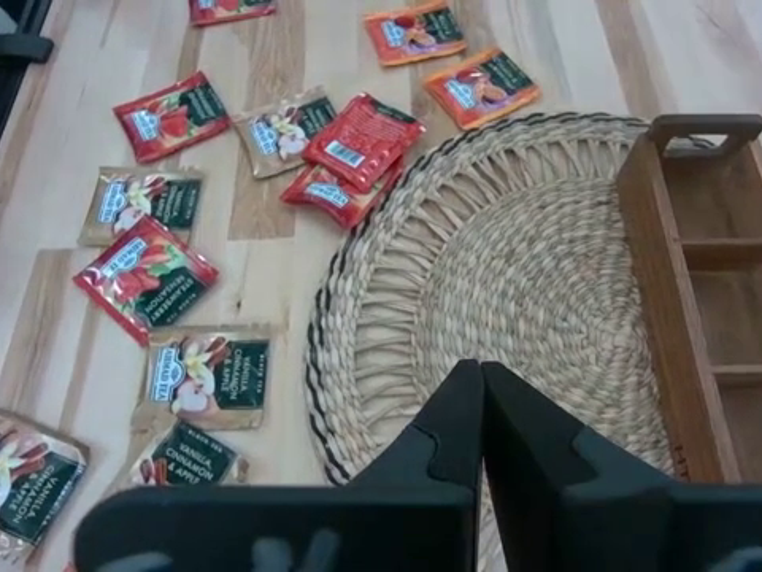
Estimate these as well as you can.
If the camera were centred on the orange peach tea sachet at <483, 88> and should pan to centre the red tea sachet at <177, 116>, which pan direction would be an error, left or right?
Right

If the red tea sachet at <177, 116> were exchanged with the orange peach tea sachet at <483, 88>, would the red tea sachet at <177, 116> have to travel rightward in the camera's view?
Yes

